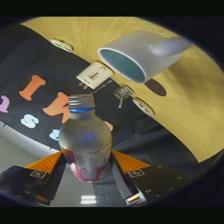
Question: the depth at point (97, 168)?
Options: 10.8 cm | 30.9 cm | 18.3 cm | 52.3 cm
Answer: 10.8 cm

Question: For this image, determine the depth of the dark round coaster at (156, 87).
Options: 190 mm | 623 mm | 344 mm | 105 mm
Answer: 344 mm

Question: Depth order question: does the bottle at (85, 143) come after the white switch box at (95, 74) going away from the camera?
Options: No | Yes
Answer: No

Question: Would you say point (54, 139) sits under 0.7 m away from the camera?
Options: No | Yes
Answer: No

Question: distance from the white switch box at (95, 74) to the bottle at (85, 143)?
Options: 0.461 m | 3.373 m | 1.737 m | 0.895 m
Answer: 0.461 m

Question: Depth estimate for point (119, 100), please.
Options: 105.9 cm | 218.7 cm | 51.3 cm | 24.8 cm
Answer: 105.9 cm

